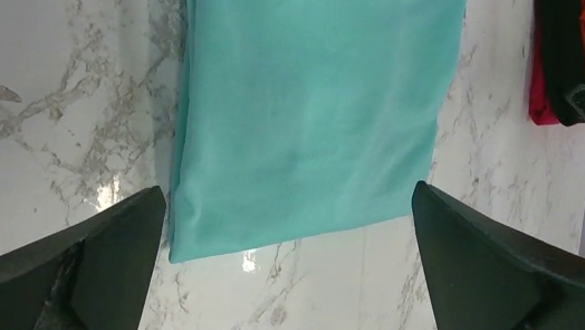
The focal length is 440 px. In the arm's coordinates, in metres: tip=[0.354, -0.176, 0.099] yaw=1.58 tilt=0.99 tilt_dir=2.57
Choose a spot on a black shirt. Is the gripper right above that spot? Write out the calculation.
Black shirt: pixel (565, 18)
Where the gripper would land: (192, 172)
Error right in the image ~ 0.408 m
Error up in the image ~ 0.112 m
Image right, in the arm's axes = (cos(yaw), sin(yaw)) = (cos(1.58), sin(1.58)) = (-0.009, 1.000)
Image up, in the arm's axes = (-sin(yaw), cos(yaw)) = (-1.000, -0.009)
Move = error right * image right + error up * image up = 0.408 * (-0.009, 1.000) + 0.112 * (-1.000, -0.009) = (-0.116, 0.407) m
Target = tip + move = (0.354, -0.176) + (-0.116, 0.407) = (0.238, 0.231) m
Length of the move = sqrt((-0.116)**2 + 0.407**2) = 0.423 m
Lined up (within 0.02 m)? 0.423 >= 0.02, so no
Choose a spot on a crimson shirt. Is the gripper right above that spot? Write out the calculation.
Crimson shirt: pixel (539, 95)
Where the gripper would land: (192, 172)
Error right in the image ~ 0.415 m
Error up in the image ~ 0.035 m
Image right, in the arm's axes = (cos(yaw), sin(yaw)) = (cos(1.58), sin(1.58)) = (-0.009, 1.000)
Image up, in the arm's axes = (-sin(yaw), cos(yaw)) = (-1.000, -0.009)
Move = error right * image right + error up * image up = 0.415 * (-0.009, 1.000) + 0.035 * (-1.000, -0.009) = (-0.039, 0.415) m
Target = tip + move = (0.354, -0.176) + (-0.039, 0.415) = (0.315, 0.239) m
Length of the move = sqrt((-0.039)**2 + 0.415**2) = 0.417 m
Lined up (within 0.02 m)? 0.417 >= 0.02, so no
